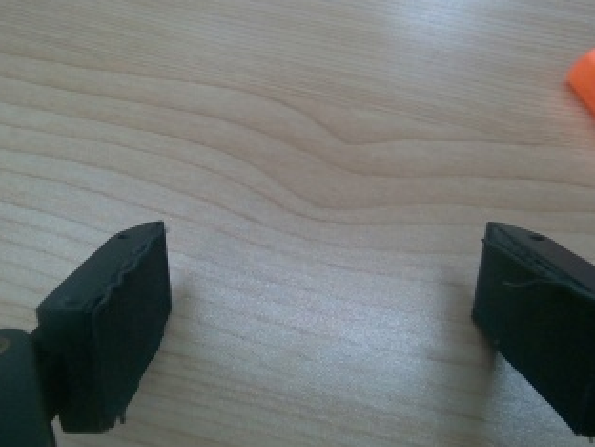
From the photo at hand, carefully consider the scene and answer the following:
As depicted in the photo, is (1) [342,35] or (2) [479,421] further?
(1) [342,35]

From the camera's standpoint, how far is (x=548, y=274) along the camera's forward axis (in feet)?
0.23

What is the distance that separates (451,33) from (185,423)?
155 millimetres

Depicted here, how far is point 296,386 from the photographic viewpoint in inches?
3.71

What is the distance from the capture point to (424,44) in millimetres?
151

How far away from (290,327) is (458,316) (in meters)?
0.04

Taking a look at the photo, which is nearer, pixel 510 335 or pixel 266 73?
pixel 510 335

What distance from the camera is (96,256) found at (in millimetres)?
73

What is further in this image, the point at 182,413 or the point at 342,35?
the point at 342,35

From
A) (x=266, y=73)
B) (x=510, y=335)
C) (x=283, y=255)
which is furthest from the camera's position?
(x=266, y=73)

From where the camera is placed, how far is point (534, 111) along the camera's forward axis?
0.447 feet

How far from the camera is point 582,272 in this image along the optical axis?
0.07 m

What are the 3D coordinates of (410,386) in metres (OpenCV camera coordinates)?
(0.026, 0.037, 0.095)

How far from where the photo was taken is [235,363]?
9.6cm

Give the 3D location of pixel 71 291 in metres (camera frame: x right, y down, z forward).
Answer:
(-0.035, 0.010, 0.063)

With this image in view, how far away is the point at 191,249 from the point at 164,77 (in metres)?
0.07

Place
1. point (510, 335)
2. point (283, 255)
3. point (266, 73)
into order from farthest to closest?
1. point (266, 73)
2. point (283, 255)
3. point (510, 335)

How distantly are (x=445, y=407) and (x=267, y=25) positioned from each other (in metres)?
0.14

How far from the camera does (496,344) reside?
0.296 feet

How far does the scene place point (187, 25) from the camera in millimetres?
155

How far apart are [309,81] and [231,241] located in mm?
65

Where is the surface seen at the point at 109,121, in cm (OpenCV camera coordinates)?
(-6.0, -3.3, 13.1)

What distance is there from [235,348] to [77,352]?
0.04m
